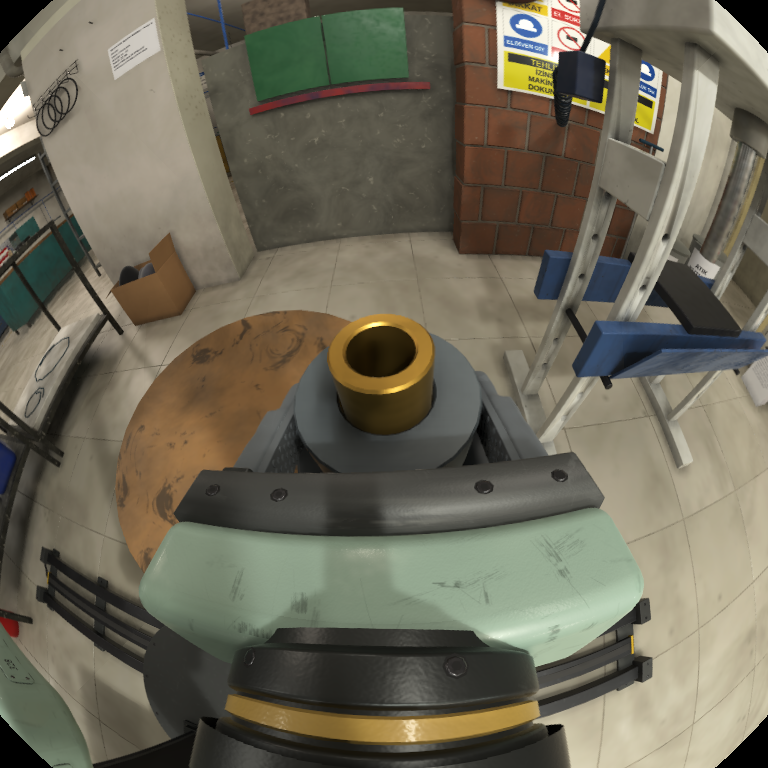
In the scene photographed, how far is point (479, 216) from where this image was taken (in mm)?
1306

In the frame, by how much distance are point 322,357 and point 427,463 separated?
0.239 feet

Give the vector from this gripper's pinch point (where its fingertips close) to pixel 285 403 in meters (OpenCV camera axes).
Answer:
(-0.050, 0.004, -0.023)

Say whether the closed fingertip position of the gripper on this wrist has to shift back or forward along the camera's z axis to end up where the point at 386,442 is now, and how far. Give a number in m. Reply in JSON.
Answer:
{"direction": "back", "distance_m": 0.046}

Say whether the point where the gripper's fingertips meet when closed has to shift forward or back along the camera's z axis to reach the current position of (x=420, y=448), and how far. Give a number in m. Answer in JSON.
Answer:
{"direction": "back", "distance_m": 0.049}

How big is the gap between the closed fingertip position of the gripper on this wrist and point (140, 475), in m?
0.266

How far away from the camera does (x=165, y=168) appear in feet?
3.066

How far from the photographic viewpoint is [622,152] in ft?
0.904

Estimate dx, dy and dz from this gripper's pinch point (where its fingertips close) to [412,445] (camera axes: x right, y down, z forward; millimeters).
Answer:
(8, 19, -48)

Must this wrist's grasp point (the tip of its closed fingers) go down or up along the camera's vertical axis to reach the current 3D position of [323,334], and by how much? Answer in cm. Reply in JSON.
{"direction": "up", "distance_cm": 5.7}

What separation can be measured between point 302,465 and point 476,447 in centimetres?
9.3

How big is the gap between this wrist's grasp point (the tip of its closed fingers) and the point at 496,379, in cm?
91.4

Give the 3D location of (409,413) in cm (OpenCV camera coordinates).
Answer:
(1.0, 1.1, 11.4)

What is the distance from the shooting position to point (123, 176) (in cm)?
88.8

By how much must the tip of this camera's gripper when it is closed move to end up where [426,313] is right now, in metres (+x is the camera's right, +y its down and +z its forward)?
(0.171, -0.292, 1.053)

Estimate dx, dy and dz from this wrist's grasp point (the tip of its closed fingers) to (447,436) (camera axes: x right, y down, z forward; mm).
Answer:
(22, 16, -47)

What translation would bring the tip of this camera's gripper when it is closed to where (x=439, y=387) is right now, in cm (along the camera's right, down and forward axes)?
(2.1, -0.3, -3.3)

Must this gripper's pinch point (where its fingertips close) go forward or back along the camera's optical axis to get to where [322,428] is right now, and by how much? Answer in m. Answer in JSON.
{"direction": "back", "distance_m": 0.040}

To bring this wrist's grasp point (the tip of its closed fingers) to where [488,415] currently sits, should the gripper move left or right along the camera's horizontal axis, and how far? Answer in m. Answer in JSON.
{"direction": "right", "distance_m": 0.040}
